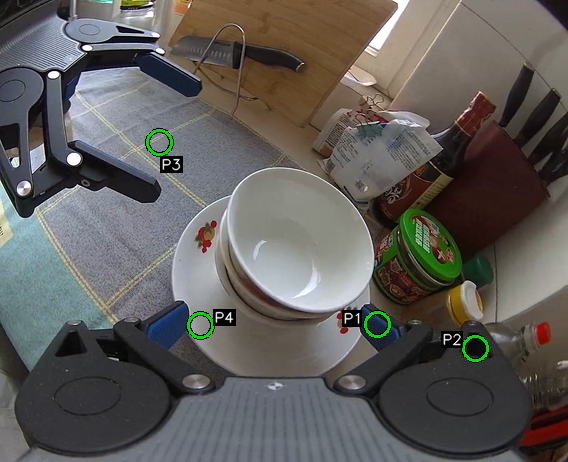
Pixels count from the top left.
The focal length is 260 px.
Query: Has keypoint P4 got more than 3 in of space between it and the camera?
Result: yep
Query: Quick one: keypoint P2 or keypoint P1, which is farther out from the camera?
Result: keypoint P1
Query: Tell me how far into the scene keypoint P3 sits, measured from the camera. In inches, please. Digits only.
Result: 12.6
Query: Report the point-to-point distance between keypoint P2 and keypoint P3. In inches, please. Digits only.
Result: 15.0
